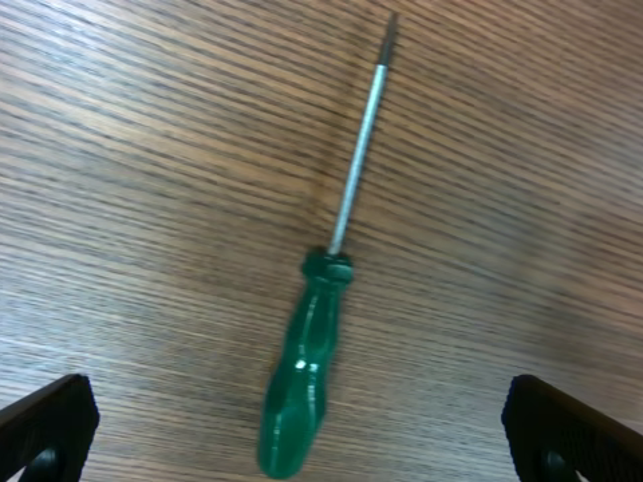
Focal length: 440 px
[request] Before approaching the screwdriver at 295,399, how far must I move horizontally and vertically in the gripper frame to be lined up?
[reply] The gripper should go 0.002 metres to the left and 0.024 metres down.
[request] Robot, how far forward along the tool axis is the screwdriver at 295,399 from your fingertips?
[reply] 0.022 metres along the approach axis.
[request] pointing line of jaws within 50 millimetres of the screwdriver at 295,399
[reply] yes
